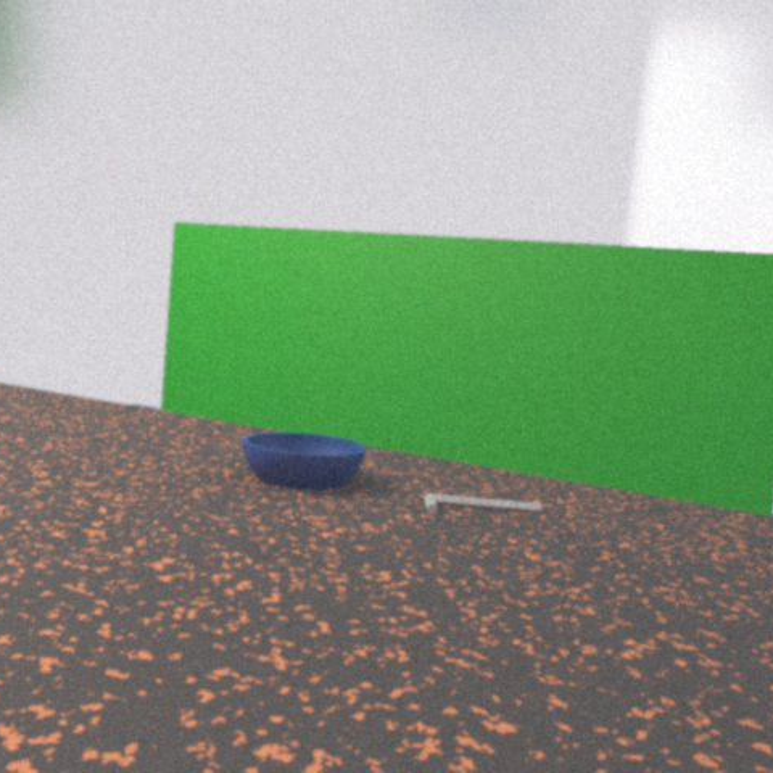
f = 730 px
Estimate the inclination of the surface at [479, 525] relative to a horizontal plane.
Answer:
0°
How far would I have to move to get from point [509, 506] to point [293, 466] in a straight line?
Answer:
164 mm
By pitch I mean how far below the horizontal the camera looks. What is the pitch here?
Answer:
5°
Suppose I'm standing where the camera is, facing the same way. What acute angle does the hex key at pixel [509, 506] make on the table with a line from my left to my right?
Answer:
0°
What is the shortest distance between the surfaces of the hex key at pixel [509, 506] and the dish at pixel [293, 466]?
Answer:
60 mm
